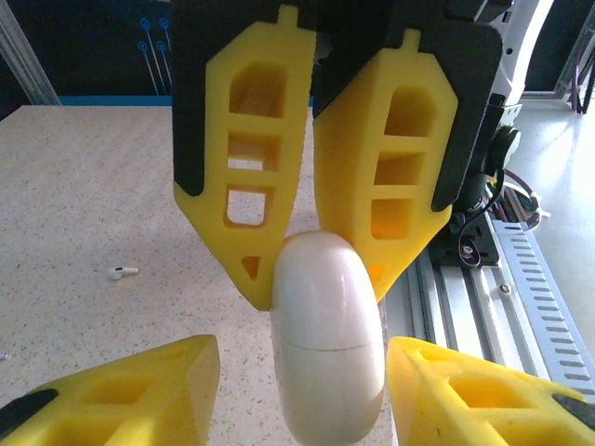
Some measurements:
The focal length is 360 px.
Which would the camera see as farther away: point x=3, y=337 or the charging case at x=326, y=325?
point x=3, y=337
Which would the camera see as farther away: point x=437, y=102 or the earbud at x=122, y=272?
the earbud at x=122, y=272
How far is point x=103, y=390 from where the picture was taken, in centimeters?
6.7 cm
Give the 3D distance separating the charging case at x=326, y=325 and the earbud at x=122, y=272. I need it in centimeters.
38.7 cm
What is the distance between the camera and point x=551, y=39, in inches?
23.0 in
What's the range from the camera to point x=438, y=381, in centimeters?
6.5 cm
